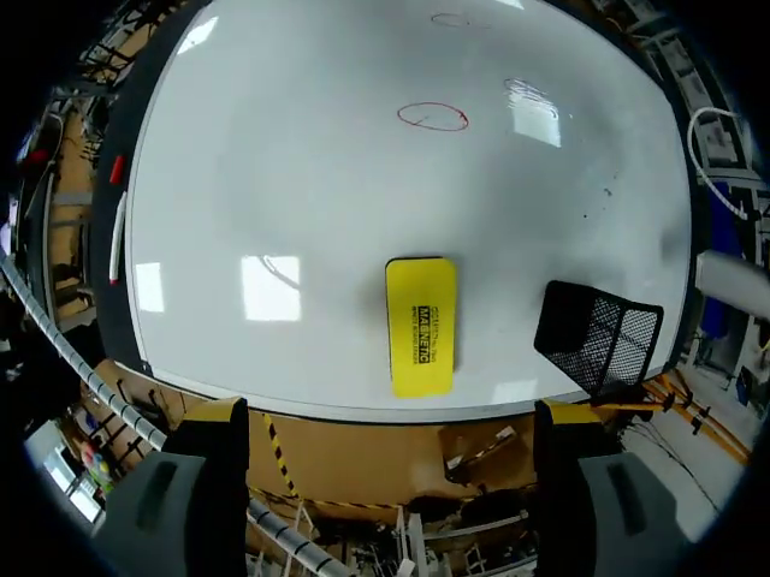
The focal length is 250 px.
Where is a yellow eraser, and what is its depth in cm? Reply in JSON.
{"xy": [421, 285], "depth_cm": 17.6}
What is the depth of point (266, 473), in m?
1.225
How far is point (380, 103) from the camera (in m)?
0.167
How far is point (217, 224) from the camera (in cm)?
18.3
